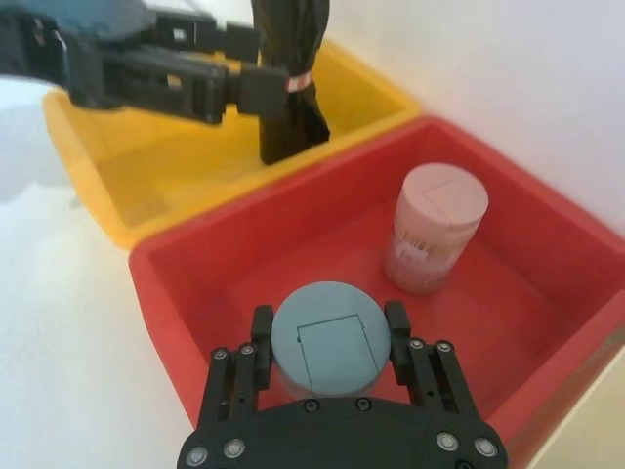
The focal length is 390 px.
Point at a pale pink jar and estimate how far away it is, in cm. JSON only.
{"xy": [434, 230], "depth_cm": 21.4}
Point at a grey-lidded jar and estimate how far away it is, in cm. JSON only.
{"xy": [330, 337], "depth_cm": 16.0}
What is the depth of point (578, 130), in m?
0.230
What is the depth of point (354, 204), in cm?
29.5
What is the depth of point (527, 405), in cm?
16.1
